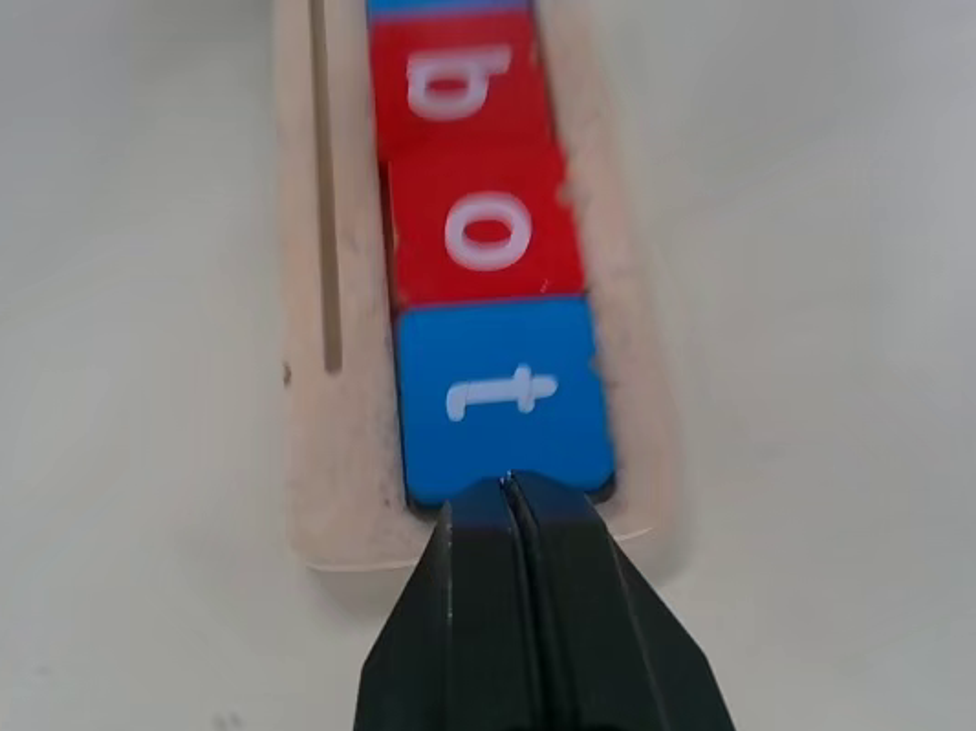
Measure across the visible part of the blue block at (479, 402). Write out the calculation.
True span: about 3.0 cm
Edges: (401, 409), (602, 392)
Span in pixels = sqrt((602 - 401)^2 + (409 - 392)^2) = 202 px
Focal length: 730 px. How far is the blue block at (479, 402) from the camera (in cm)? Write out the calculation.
Distance = focal length * true span / span in pixels = 730 * 3.0 / 202 = 10.8 cm
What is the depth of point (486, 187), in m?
0.12
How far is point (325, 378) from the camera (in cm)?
11.7
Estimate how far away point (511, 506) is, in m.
0.08
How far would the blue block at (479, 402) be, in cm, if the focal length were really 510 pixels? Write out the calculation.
Distance = focal length * true span / span in pixels = 510 * 3.0 / 202 = 7.6 cm
